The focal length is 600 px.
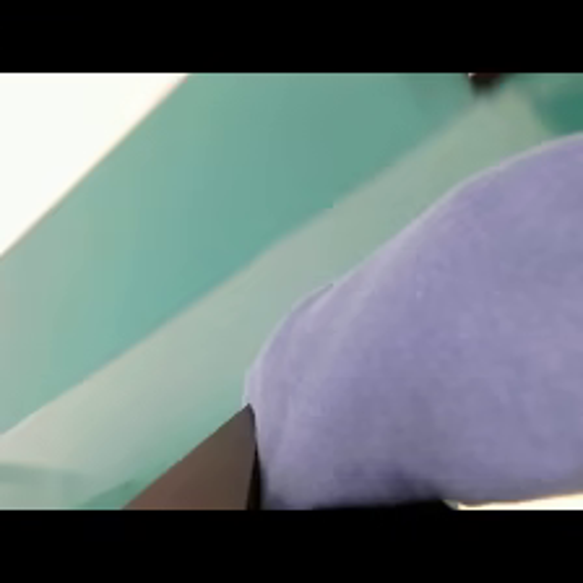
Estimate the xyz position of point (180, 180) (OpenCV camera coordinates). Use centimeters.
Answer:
(-8.4, -16.7, 69.6)

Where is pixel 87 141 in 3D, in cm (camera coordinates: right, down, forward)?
(-22.2, -24.4, 80.0)

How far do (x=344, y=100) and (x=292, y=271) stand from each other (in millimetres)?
175

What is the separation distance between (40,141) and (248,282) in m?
0.417

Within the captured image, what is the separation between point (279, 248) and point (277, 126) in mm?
143

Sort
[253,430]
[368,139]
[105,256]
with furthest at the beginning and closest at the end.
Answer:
[105,256] > [368,139] > [253,430]

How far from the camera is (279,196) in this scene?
0.588m

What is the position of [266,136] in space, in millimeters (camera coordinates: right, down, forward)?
(14, -196, 624)

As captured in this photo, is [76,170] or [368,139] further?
[76,170]

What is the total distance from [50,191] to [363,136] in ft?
1.622

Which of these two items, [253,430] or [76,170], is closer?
[253,430]

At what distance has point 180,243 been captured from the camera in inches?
26.21

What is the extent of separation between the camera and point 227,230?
0.622 m

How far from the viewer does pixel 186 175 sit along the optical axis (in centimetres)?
69.3

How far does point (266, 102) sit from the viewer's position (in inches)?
25.18

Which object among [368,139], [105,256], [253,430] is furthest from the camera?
[105,256]

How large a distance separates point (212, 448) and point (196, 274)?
51.4 centimetres

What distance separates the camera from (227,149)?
65.8 centimetres

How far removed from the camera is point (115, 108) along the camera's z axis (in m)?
0.771

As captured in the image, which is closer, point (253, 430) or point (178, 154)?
point (253, 430)

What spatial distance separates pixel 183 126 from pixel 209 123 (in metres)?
0.044

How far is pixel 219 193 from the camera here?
64.6 centimetres

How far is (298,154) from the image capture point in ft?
1.928
